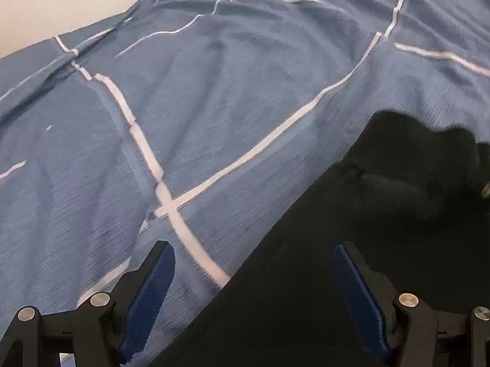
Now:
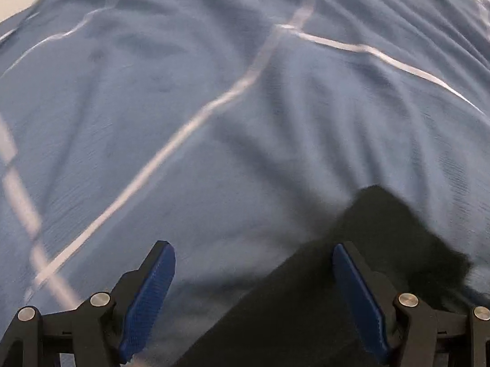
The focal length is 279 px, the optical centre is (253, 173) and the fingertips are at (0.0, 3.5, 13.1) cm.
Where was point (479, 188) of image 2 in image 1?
out of view
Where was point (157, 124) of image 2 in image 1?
[277, 101]
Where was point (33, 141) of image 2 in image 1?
[159, 105]
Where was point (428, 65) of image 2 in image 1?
out of view
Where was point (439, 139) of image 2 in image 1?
out of view
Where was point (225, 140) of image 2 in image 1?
[337, 118]
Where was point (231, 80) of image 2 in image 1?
[339, 73]
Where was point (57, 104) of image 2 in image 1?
[180, 80]
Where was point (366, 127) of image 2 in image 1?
[453, 112]
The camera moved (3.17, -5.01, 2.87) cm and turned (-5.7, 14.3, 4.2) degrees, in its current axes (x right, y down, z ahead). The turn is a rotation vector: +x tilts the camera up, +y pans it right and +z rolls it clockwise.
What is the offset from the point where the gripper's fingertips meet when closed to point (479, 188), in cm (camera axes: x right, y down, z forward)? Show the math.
In image 1: out of view, so can't triangulate
Depth ≈ 16.6 cm
Right of the camera ≈ 17.8 cm
Down from the camera ≈ 1.2 cm
Offset = (right, down, depth) − fingertips = (17.8, 1.2, 16.6) − (0.0, 3.5, 13.1) = (17.8, -2.3, 3.5) cm
Between the fingers? no
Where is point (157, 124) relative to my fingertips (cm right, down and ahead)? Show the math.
In image 1: (277, 101)
Lens distortion: small
Without the rotation = (277, 101) rotated by (5.7, -14.3, -4.2) degrees = (200, 70)
Parallax in y = 70 − 124 = -54 px
Pixels from centre = 70 − 173 = -103 px
Depth = (focal length × move down − pixels from centre × move ahead) / parallax = (279 × (-5.01) − (-103) × 2.87) / (-54) = (-1397.79 − (-295.61)) / (-54) = -1102.18 / (-54) = 20.4 cm
Right of the camera ≈ -7.4 cm
Down from the camera ≈ -3.8 cm
Offset = (right, down, depth) − fingertips = (-7.4, -3.8, 20.4) − (0.0, 3.5, 13.1) = (-7.4, -7.3, 7.3) cm
Between the fingers? no
